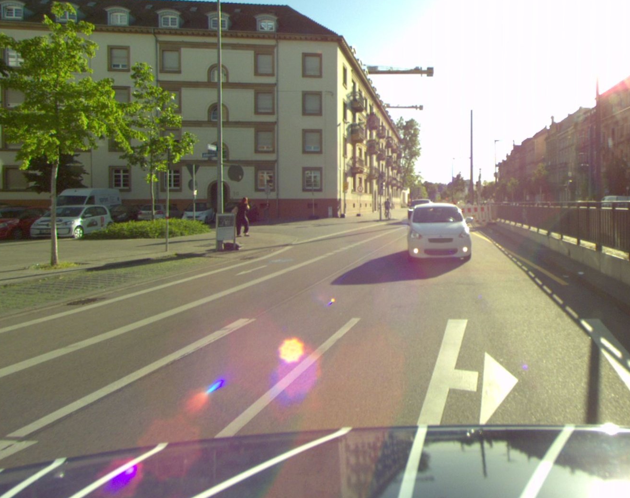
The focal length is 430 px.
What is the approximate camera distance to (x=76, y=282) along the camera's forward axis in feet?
38.7

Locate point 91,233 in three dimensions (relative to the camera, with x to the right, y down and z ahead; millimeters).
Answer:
(-9338, -818, 22263)

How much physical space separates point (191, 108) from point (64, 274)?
2804 cm

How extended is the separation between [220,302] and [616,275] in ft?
23.1

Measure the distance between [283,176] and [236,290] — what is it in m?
28.4

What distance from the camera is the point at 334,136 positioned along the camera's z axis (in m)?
36.4

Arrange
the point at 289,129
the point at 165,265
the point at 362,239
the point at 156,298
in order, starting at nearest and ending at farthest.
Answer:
the point at 156,298 < the point at 165,265 < the point at 362,239 < the point at 289,129

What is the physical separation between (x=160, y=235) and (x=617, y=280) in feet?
59.8

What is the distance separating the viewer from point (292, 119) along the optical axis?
36.6 metres

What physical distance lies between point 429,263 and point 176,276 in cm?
641

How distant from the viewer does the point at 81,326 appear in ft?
26.1

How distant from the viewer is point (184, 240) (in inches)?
780

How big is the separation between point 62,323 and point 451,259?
8.59 meters

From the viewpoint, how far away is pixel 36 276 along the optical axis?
39.7 feet

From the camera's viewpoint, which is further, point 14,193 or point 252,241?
point 14,193

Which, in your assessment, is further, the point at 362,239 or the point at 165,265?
the point at 362,239

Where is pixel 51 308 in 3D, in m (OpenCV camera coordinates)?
(-4.51, 1.00, 9.45)

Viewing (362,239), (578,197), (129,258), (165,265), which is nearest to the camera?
(165,265)

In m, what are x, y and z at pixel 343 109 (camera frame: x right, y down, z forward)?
(2.70, -12.13, 37.51)

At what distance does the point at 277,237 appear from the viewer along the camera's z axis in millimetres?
21054

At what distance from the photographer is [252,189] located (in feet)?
124

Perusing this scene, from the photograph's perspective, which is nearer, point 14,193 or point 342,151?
point 342,151

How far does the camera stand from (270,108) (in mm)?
37007
